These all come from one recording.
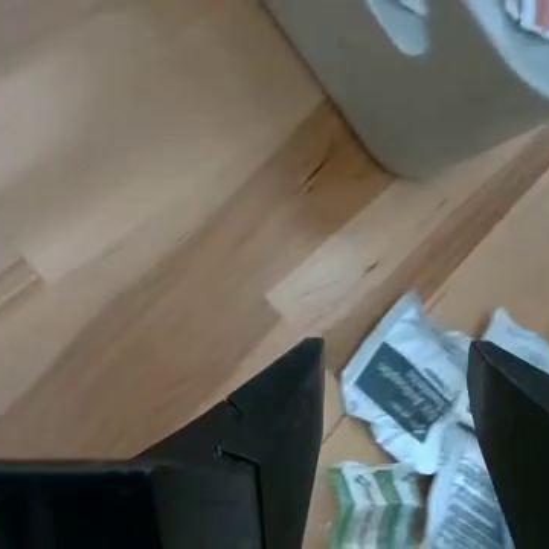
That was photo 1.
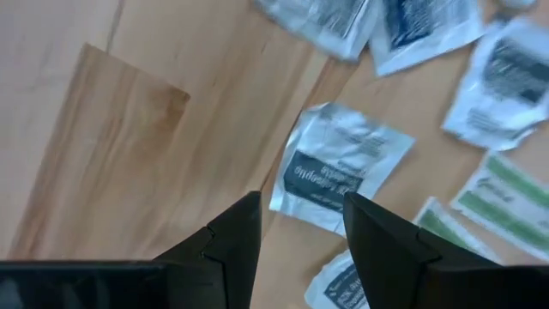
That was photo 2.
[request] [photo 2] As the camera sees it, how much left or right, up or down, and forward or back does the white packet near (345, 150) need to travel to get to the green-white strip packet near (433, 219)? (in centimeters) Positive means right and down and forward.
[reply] [4.7, 3.4, 1.5]
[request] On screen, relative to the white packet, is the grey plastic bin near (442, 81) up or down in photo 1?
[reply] up
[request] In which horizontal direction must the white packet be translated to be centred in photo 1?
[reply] left
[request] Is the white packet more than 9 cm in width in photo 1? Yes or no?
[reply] no
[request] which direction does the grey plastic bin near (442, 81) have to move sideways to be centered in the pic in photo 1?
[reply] left
